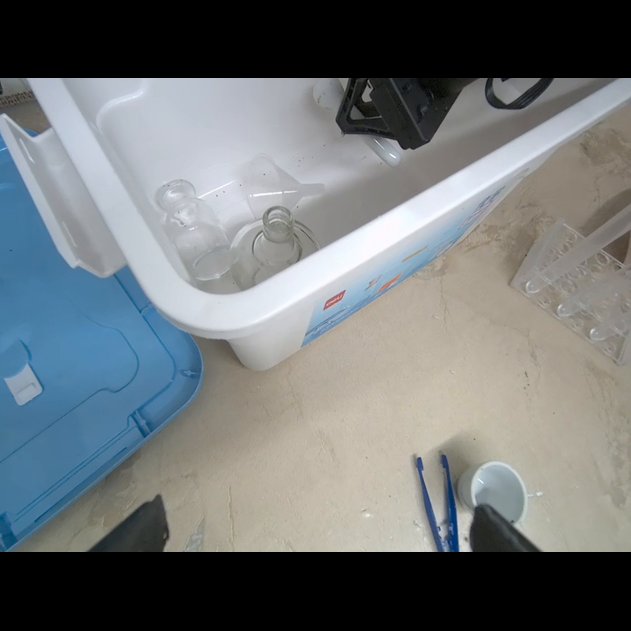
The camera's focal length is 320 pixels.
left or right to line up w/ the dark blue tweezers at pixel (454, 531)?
Right, I think.

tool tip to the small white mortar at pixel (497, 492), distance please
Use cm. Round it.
My estimate: 23 cm.

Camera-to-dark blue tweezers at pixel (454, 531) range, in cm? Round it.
I'd estimate 25 cm.

